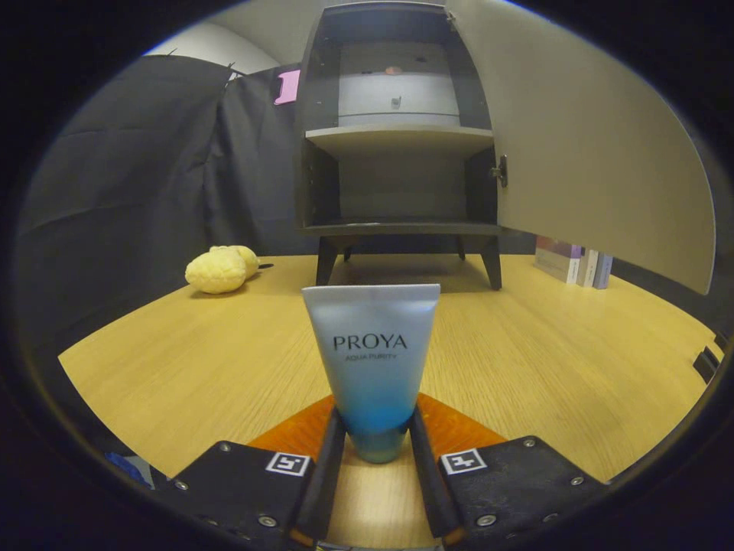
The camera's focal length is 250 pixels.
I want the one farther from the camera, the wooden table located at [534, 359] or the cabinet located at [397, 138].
cabinet

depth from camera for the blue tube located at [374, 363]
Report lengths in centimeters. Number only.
8.7

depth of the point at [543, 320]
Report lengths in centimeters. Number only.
27.5

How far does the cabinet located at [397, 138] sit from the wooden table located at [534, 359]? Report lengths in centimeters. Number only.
42.5

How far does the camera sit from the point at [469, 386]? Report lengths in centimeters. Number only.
17.4

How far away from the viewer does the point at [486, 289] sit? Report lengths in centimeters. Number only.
41.6

